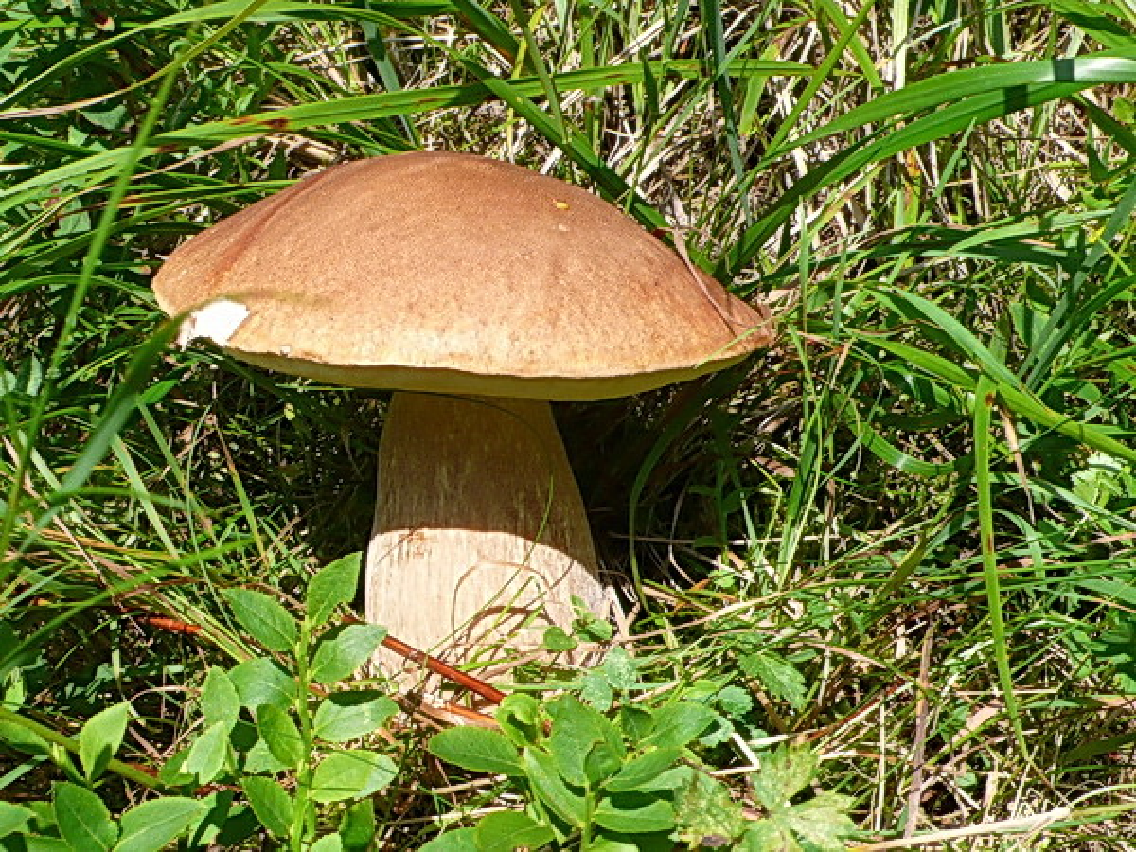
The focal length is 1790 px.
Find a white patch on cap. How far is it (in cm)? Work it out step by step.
Pixel: (213, 322)
Edge pixels: (178, 336), (247, 309)
Apparent size = sqrt((247 - 178)**2 + (336 - 309)**2) = 74 px
Actual size ~ 1.9 cm
Distance from the camera = focal length * actual size / apparent size = 1790 * 1.9 / 74 = 46.0 cm
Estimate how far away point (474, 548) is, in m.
0.507
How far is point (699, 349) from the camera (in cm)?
46.9
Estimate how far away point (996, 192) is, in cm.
60.7
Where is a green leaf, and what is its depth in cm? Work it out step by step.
Pixel: (476, 750)
Edge pixels: (430, 739), (519, 762)
Apparent size = sqrt((519 - 430)**2 + (762 - 739)**2) = 92 px
Actual size ~ 2.1 cm
Distance from the camera = focal length * actual size / apparent size = 1790 * 2.1 / 92 = 40.9 cm
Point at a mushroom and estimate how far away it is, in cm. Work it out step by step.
Pixel: (461, 364)
Edge pixels: (313, 177), (608, 603)
Apparent size = sqrt((608 - 313)**2 + (603 - 177)**2) = 518 px
Actual size ~ 13.7 cm
Distance from the camera = focal length * actual size / apparent size = 1790 * 13.7 / 518 = 47.3 cm
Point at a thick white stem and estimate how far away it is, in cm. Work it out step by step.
Pixel: (476, 527)
Edge pixels: (461, 398), (493, 657)
Apparent size = sqrt((493 - 461)**2 + (657 - 398)**2) = 261 px
Actual size ~ 7.5 cm
Distance from the camera = focal length * actual size / apparent size = 1790 * 7.5 / 261 = 51.4 cm
